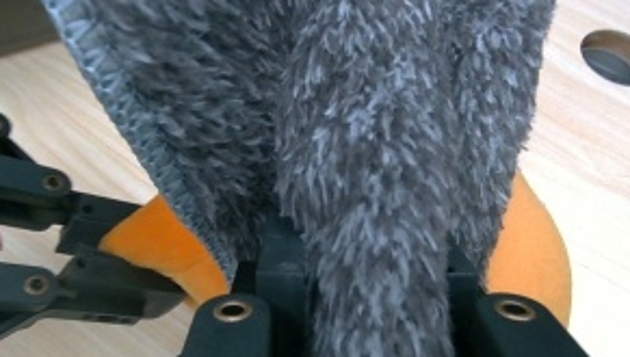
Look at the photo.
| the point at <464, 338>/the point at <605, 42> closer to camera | The point at <464, 338>. |
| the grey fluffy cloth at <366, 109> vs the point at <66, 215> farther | The point at <66, 215>. |
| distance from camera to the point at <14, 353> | 19.5 centimeters. |
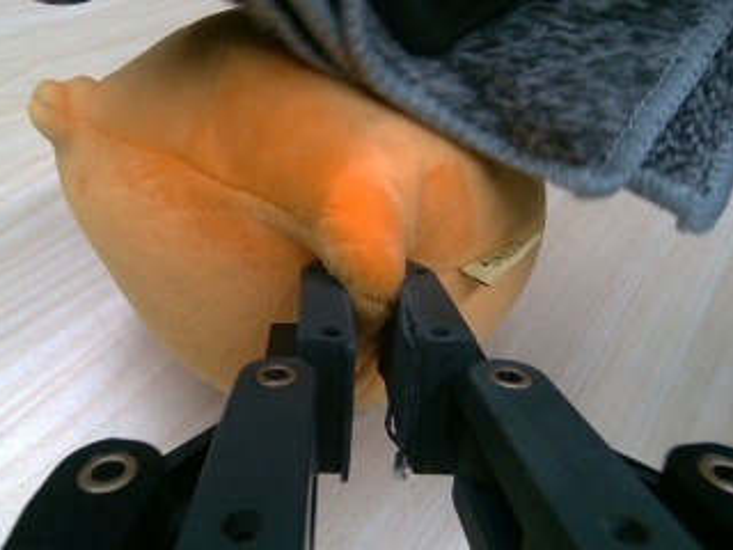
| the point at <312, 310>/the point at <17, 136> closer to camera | The point at <312, 310>. |
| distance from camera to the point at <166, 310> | 10.8 centimeters. |
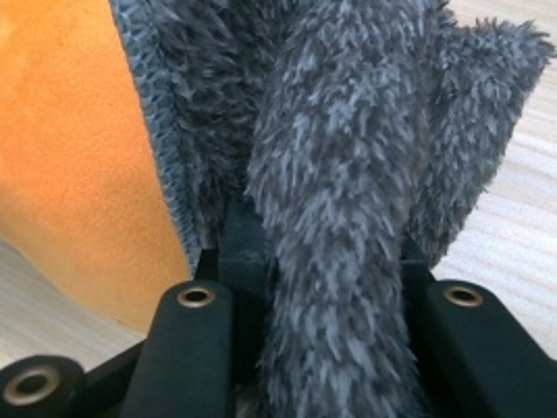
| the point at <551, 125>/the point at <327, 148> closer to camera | The point at <327, 148>. |
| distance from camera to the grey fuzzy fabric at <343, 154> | 7.4 centimeters. |
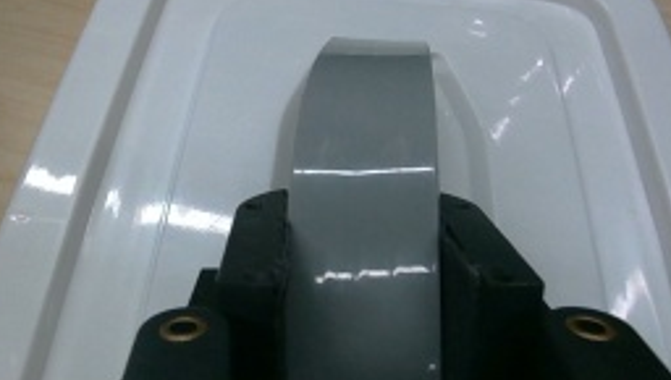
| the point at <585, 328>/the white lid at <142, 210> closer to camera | The point at <585, 328>. |
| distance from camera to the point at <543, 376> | 7.1 centimeters. |
